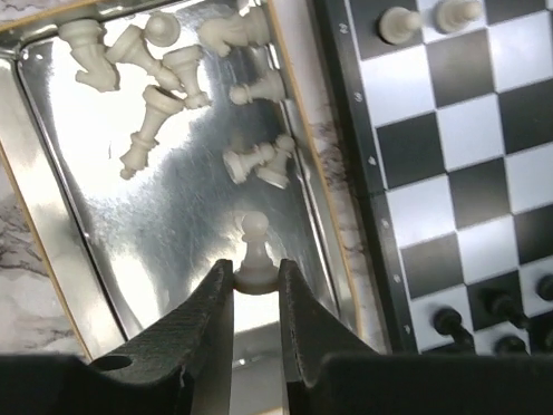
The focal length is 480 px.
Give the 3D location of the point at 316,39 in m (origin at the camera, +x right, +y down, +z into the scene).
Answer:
(0.019, -0.081, 0.233)

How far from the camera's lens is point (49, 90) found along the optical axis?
0.225 m

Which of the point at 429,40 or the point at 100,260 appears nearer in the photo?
the point at 429,40

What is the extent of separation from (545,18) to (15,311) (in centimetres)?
30.4

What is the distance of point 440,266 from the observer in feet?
0.843

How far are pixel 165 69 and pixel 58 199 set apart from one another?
80mm

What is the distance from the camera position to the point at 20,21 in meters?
0.172

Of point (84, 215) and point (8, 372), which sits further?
point (84, 215)

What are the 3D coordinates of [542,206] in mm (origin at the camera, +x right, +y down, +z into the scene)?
(142, 0, 255)

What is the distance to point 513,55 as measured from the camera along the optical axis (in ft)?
0.762

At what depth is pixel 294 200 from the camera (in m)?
0.253

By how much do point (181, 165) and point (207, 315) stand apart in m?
0.154

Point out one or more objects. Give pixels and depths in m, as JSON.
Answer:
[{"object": "board", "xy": [341, 103], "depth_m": 0.229}, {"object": "pale pawn", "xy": [254, 252], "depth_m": 0.145}]

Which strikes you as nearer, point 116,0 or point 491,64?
point 116,0

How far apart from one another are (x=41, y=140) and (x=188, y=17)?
0.089 meters

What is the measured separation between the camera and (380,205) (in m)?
0.244

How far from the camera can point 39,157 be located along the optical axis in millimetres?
223

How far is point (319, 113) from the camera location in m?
0.245
